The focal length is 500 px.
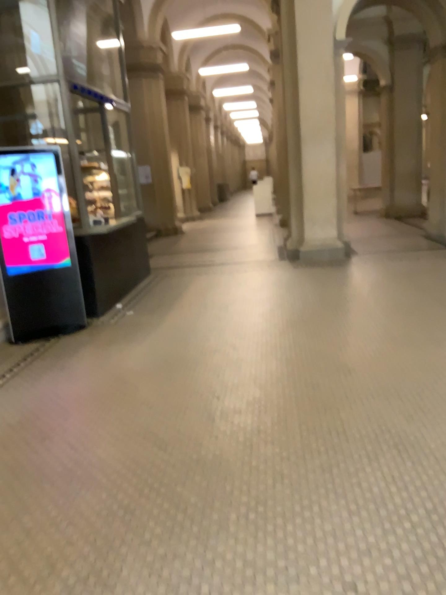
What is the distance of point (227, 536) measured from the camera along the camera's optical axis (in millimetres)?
2025

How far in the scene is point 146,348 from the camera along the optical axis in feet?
14.3

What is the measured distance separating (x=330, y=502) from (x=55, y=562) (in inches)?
45.6

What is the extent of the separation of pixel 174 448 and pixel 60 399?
3.78ft

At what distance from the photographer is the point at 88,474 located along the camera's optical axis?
2549 millimetres

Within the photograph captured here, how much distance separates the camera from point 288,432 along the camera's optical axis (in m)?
2.79

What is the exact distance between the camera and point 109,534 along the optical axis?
2096mm

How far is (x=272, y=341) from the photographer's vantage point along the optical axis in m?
4.26

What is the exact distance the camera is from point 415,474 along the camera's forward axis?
233 centimetres

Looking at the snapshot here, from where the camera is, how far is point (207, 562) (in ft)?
6.23

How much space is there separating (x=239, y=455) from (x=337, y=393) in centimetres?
91

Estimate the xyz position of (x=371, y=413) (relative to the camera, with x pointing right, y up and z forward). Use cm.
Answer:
(87, -69, 291)

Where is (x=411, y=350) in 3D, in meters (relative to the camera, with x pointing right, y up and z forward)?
(1.45, -0.43, 3.85)

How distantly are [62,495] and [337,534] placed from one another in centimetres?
129

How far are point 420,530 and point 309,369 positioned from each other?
1.70m

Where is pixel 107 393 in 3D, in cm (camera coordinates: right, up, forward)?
(-83, -69, 353)

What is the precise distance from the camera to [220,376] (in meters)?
3.65
